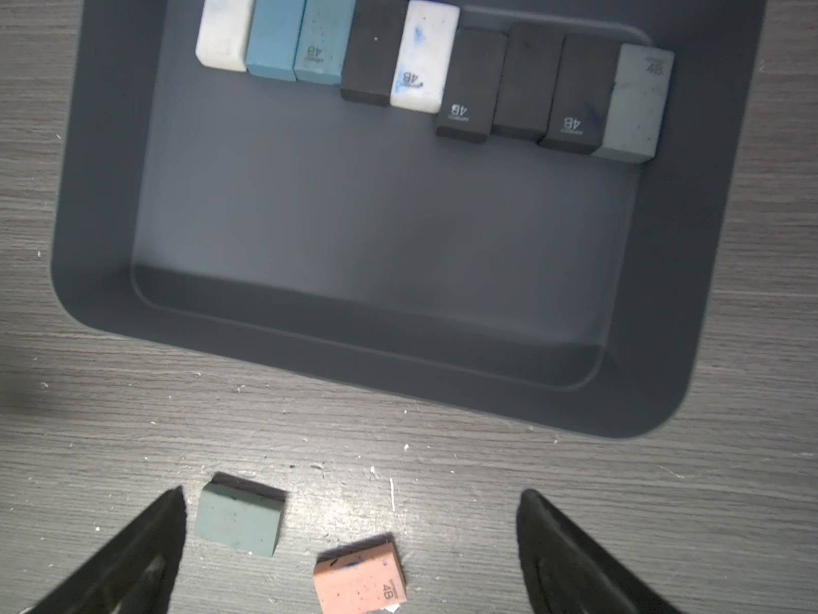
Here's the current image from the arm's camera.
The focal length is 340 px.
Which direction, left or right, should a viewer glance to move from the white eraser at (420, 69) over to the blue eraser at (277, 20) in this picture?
left
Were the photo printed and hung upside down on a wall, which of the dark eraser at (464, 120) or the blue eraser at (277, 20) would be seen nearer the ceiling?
the dark eraser
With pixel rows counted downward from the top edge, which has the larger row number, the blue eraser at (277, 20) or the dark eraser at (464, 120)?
the dark eraser
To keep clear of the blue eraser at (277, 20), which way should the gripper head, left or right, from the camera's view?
right
